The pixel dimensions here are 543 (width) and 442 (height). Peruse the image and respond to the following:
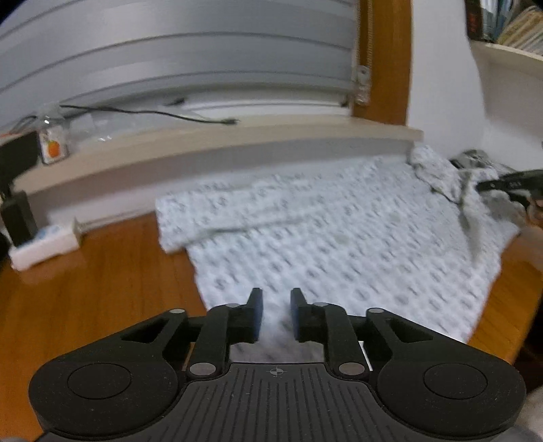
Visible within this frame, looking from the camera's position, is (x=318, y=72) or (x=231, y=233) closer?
(x=231, y=233)

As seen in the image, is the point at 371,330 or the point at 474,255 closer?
the point at 371,330

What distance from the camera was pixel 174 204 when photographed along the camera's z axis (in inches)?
12.30

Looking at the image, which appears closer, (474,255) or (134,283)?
(134,283)

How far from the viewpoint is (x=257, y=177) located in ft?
1.39

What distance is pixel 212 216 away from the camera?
1.010 feet

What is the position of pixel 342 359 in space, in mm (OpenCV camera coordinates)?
(18, 36, 64)

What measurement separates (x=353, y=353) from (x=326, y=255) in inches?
7.78

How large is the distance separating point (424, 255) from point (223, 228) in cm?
23.9

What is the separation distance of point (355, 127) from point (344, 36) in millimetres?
236

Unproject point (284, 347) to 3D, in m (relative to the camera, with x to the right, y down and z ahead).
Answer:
(0.005, 0.081, 0.164)

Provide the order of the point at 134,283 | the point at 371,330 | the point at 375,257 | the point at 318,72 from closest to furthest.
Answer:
the point at 371,330, the point at 134,283, the point at 375,257, the point at 318,72

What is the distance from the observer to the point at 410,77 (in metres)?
0.43

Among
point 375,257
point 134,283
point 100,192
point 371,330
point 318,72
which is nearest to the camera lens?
point 371,330

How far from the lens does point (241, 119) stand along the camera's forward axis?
1.310ft

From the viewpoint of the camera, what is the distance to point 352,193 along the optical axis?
0.39 meters

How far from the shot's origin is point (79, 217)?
0.31m

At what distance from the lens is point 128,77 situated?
1.006 ft

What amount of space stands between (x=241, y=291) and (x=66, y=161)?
0.968ft

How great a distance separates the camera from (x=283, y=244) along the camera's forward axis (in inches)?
10.84

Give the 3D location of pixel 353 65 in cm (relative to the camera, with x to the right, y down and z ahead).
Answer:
(17.0, -37.1, 46.3)

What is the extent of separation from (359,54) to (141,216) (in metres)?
0.55

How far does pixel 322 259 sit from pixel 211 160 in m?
0.24
